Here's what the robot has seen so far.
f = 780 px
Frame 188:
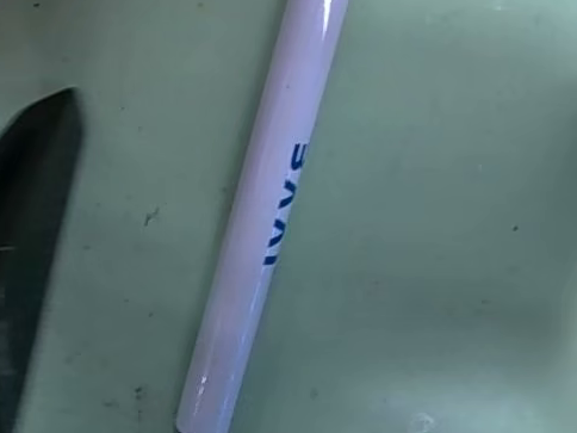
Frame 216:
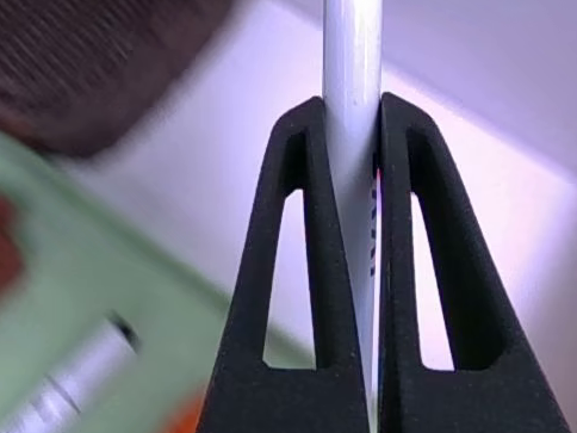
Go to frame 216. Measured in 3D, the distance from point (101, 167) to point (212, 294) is 0.086 meters.
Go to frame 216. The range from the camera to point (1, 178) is 0.367 meters.
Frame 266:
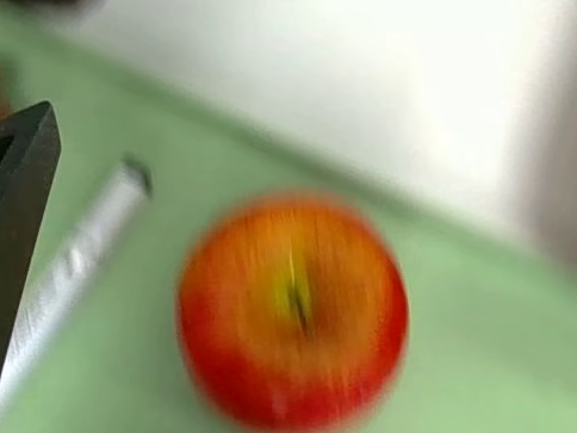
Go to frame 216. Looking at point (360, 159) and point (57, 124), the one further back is point (57, 124).
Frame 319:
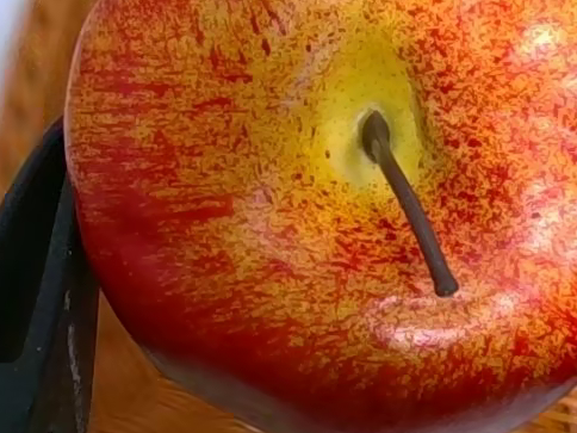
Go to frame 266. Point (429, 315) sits 0.317 meters from the camera.
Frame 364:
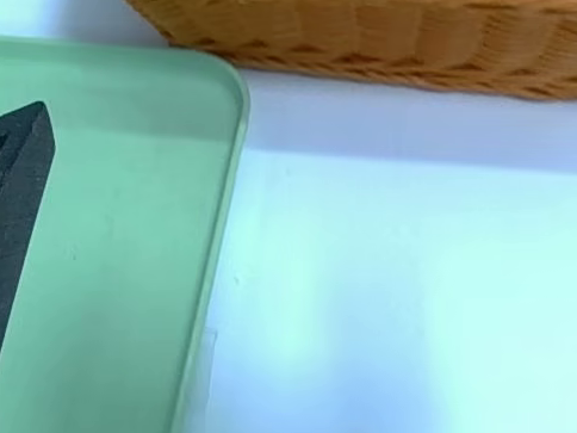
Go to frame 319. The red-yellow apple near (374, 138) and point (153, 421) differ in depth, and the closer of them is the red-yellow apple near (374, 138).
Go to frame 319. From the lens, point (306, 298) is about 0.082 meters away.
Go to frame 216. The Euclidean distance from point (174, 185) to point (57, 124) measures 0.117 meters.
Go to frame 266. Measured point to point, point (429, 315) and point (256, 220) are 0.096 meters apart.
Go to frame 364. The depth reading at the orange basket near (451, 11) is 0.290 meters.
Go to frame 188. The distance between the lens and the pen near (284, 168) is 0.126 meters.
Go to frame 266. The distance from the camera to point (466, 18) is 0.363 meters.
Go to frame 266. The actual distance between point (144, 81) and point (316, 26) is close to 0.085 meters.
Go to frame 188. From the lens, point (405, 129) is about 0.136 meters away.
